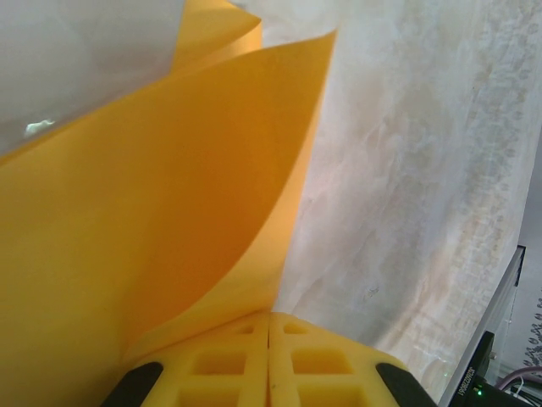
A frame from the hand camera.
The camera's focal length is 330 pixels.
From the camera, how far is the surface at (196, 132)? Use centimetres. 6.7
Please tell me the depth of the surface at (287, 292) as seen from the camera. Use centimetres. 10.1
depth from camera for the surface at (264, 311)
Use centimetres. 9.2
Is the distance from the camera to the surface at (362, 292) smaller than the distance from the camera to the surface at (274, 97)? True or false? False
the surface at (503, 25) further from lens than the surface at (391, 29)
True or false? True
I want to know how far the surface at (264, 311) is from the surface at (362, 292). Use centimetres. 6.3
